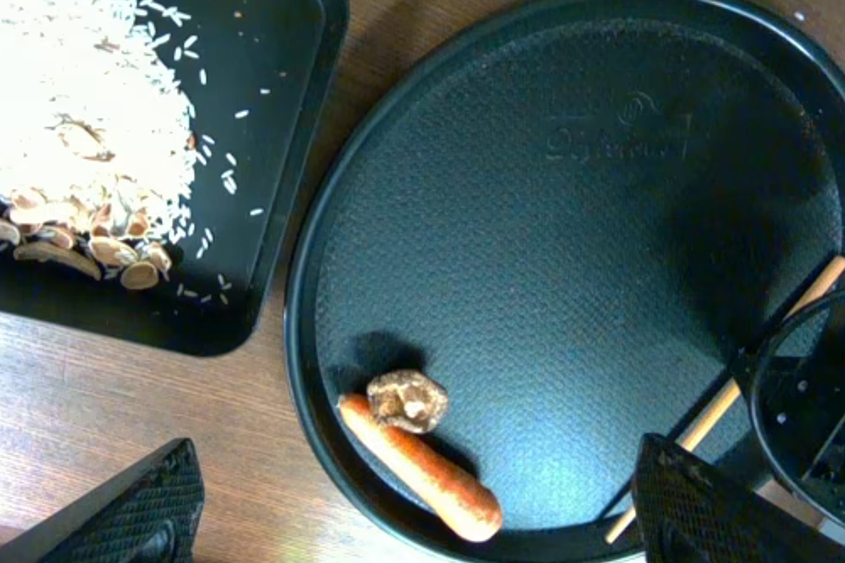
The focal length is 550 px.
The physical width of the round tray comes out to 349 mm.
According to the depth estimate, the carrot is 329 mm from the camera.
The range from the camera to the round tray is 305 mm.
